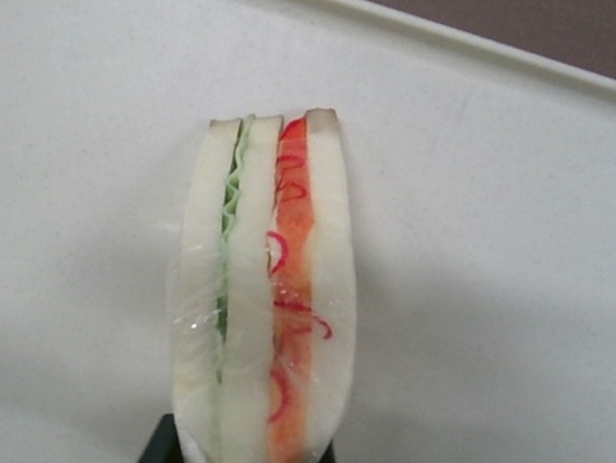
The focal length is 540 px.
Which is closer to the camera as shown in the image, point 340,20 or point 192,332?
point 192,332

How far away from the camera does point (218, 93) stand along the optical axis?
0.653 ft

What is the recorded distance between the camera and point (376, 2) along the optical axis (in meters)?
0.198

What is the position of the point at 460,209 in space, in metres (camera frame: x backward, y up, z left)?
(-0.206, 0.008, -0.057)

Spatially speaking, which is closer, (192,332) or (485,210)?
(192,332)

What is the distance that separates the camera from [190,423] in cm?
12.8

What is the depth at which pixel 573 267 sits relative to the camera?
209 mm

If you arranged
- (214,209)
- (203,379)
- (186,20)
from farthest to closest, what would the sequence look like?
(186,20), (214,209), (203,379)

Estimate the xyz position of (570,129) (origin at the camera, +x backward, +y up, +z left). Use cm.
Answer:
(-20.3, 3.7, -9.5)

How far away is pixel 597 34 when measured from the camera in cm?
20.0

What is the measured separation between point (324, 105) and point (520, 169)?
0.076 metres

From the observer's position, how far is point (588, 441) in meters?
0.218

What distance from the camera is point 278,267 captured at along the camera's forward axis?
14.3 centimetres

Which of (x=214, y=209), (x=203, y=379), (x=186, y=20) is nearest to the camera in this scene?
(x=203, y=379)

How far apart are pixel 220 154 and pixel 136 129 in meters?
0.047

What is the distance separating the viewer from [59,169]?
0.201 meters

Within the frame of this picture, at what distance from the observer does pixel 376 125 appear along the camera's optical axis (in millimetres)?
202

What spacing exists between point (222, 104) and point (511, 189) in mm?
111

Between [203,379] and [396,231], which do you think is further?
[396,231]

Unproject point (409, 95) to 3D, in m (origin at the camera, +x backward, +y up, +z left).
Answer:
(-0.201, 0.049, -0.037)

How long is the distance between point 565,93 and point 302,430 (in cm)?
15.4

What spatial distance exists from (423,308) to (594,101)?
97 mm

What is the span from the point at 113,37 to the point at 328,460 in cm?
16.1
